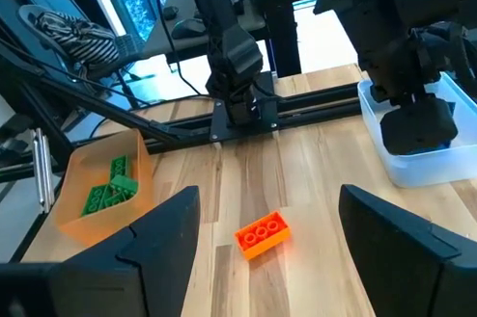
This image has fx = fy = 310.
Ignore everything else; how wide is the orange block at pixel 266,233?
About 3.6 centimetres, judging by the image.
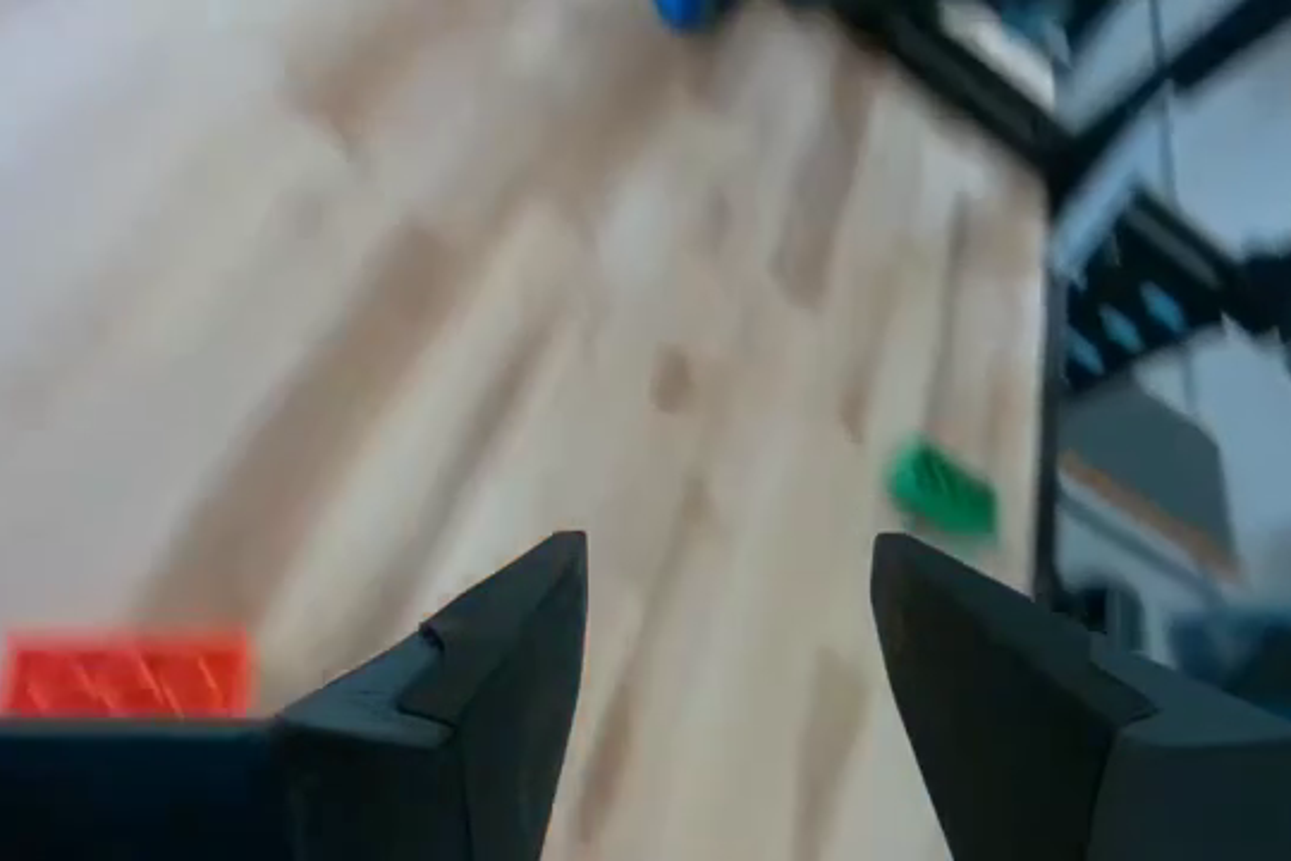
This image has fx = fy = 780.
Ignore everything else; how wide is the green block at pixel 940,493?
About 3.6 centimetres, judging by the image.
